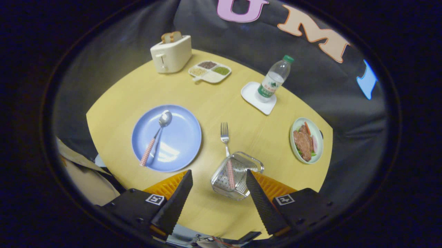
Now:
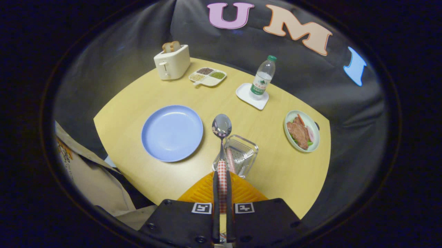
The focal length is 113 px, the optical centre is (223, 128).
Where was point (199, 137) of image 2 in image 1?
[197, 145]
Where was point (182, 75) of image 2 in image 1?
[181, 68]
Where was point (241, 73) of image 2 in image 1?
[248, 70]
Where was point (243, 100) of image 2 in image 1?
[248, 102]
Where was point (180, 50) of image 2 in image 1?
[180, 40]
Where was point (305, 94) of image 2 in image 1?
[313, 99]
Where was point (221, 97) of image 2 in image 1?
[224, 96]
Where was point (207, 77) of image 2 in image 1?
[209, 72]
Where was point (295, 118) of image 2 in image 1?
[302, 126]
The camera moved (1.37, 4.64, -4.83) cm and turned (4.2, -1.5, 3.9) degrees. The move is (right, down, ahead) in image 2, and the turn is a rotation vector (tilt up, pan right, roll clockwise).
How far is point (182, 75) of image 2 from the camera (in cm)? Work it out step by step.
Match in image 1: (181, 68)
Lens distortion: too large to triangulate
Depth by eye ≈ 50.7 cm
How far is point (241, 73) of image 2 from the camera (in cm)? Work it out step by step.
Match in image 1: (248, 70)
Lens distortion: too large to triangulate
Depth by eye ≈ 57.8 cm
